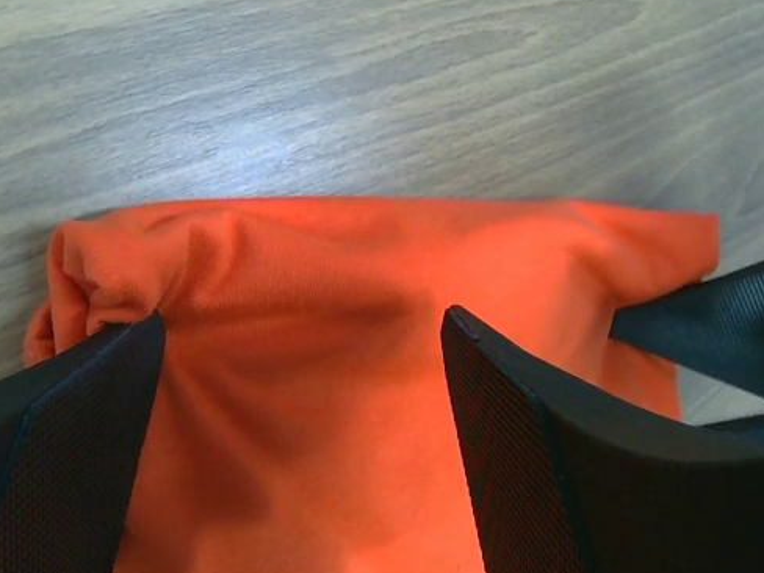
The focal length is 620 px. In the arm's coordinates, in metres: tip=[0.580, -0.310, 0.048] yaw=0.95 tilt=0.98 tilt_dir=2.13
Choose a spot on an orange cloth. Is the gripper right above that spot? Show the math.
Orange cloth: pixel (299, 484)
Going straight down, the gripper lands at: (283, 314)
Offset right in the image ~ 0.005 m
Offset up in the image ~ -0.045 m
Image right, in the arm's axes = (cos(yaw), sin(yaw)) = (cos(0.95), sin(0.95)) = (0.582, 0.813)
Image up, in the arm's axes = (-sin(yaw), cos(yaw)) = (-0.813, 0.582)
Move = offset right * image right + offset up * image up = 0.005 * (0.582, 0.813) + (-0.045) * (-0.813, 0.582) = (0.039, -0.022) m
New position = tip + move = (0.580, -0.310) + (0.039, -0.022) = (0.619, -0.332) m
Distance to move = sqrt(0.039**2 + (-0.022)**2) = 0.045 m
Lined up (within 0.02 m)? 0.045 >= 0.02, so no
